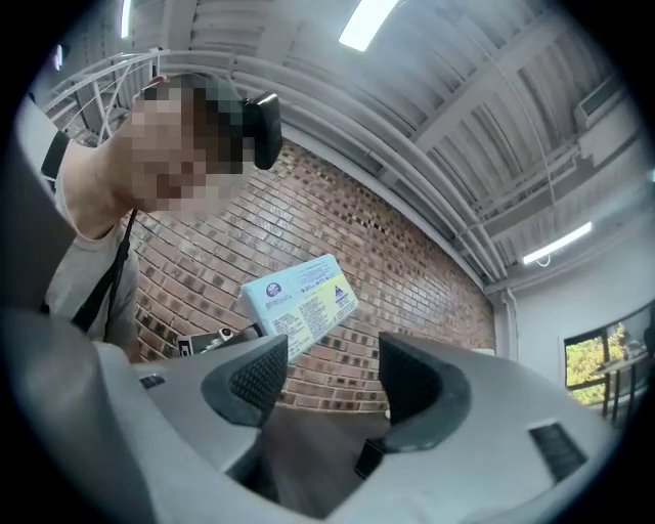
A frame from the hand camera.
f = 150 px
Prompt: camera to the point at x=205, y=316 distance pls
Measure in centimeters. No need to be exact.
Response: Close to 51 centimeters.

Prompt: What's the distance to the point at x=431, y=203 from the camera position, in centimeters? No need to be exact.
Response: The camera is 143 centimeters from the point at x=431, y=203.

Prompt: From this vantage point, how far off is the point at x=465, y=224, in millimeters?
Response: About 1445 millimeters.

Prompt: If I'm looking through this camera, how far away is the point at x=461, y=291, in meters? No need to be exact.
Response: The depth is 1.59 meters.

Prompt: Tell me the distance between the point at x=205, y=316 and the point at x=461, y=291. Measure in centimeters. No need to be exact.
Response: Around 244 centimeters.

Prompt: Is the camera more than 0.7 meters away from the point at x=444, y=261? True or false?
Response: True

